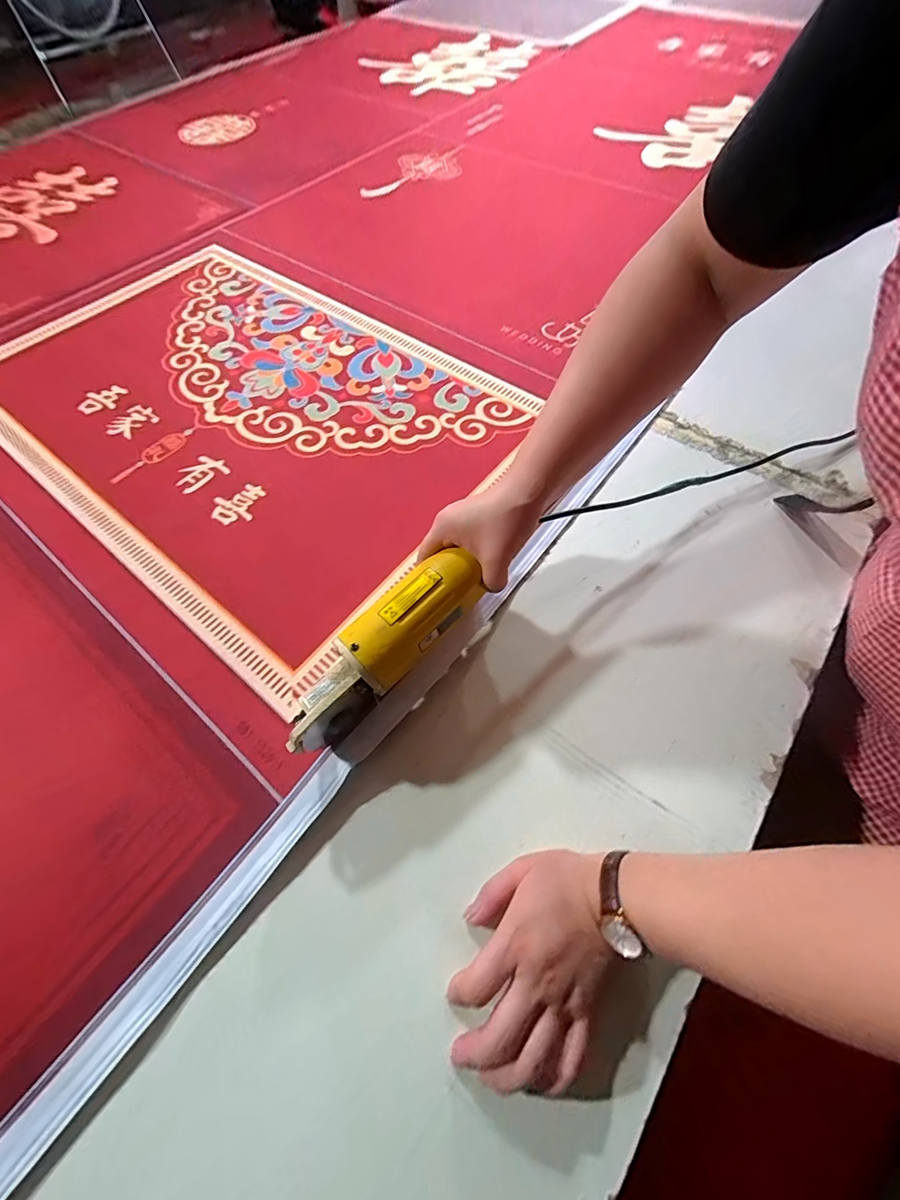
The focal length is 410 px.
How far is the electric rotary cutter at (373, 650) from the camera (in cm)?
34.0
